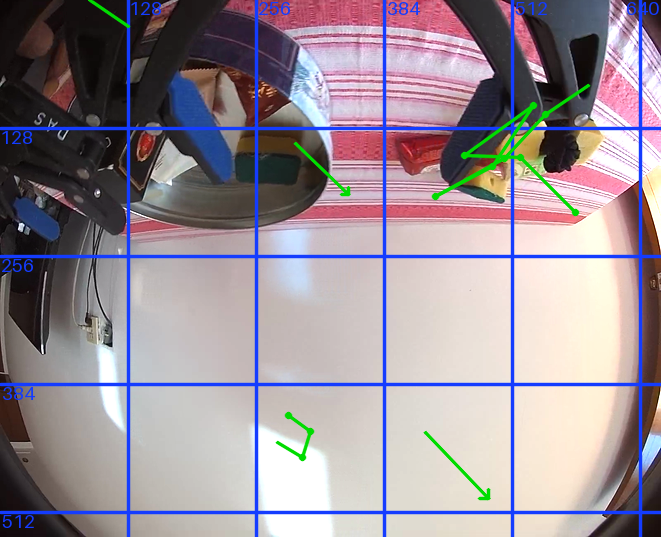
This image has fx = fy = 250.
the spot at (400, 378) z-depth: 388 mm.
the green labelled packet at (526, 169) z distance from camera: 220 mm.
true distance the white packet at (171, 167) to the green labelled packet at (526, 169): 412 mm.
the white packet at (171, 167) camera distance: 238 mm.
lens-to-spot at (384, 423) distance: 365 mm.
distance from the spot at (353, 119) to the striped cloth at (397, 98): 46 mm.
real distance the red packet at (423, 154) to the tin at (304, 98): 145 mm.
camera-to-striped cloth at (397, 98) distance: 186 mm.
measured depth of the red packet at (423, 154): 229 mm.
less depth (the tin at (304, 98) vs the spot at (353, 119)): The tin at (304, 98).
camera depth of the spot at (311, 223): 457 mm.
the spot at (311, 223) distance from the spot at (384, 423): 383 mm.
